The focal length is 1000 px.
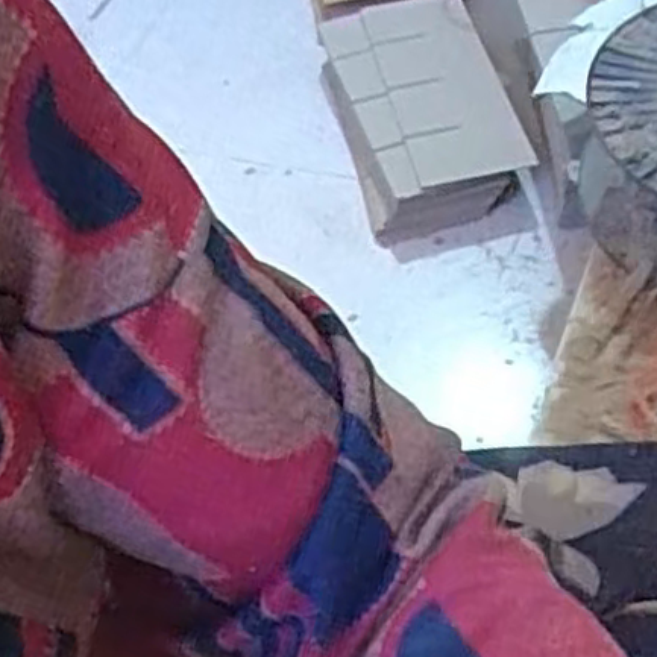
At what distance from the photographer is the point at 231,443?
10.21 inches

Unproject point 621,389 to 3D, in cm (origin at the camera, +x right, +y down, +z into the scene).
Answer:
(20.0, 4.2, 67.3)

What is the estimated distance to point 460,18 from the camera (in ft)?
3.812

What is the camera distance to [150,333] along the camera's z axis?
240 mm

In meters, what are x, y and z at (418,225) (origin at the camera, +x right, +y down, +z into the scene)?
(0.096, -0.111, 1.068)

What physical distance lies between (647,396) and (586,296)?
9.9cm

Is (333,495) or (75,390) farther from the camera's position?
(333,495)

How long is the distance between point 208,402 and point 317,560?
0.061 m

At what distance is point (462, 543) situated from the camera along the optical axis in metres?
0.298

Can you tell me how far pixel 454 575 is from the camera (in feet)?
0.951

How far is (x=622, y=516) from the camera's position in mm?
452

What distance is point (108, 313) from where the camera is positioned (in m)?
0.234

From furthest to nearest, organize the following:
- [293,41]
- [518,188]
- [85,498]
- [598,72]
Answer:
[293,41], [518,188], [598,72], [85,498]

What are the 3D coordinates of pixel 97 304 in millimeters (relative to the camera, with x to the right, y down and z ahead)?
(-51, -6, 231)

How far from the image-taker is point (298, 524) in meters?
0.277

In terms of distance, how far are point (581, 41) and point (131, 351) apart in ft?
2.501

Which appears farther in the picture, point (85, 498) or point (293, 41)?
point (293, 41)

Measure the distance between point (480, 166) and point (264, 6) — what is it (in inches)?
19.52

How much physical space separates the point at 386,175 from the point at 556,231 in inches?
7.64

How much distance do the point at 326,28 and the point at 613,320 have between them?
0.693 metres

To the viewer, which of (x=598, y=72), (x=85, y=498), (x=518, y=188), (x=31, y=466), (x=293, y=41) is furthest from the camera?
(x=293, y=41)

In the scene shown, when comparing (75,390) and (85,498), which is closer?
(75,390)

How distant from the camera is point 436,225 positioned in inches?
41.83
